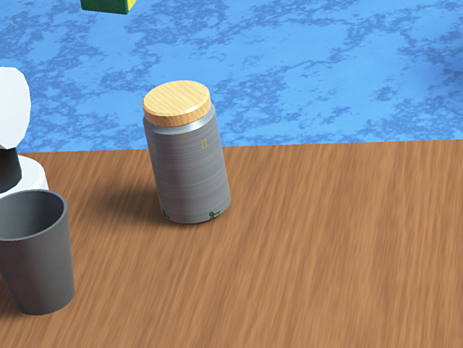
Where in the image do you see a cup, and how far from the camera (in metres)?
[38, 255], 1.371 metres

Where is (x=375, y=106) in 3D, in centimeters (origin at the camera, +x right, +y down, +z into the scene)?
(26.5, -12.3, 288.3)

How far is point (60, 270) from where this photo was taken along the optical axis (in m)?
1.395

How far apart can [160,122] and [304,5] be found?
1872 mm

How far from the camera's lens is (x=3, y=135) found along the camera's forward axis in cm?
148.5

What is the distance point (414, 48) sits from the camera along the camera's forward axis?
9.991 ft

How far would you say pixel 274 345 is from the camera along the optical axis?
4.357ft

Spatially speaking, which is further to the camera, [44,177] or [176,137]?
[44,177]

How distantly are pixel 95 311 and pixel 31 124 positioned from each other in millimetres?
1651

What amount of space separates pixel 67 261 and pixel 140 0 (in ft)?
6.764

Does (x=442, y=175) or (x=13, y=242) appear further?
(x=442, y=175)

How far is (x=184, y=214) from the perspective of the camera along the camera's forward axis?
148.8 centimetres

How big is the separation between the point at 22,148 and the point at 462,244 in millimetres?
1656

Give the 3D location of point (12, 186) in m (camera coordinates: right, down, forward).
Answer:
(-0.215, 0.012, 1.538)

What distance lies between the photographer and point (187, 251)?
146.3 centimetres

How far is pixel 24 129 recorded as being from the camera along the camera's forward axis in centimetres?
152.3

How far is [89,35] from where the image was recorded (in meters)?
3.304

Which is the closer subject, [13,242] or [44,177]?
[13,242]
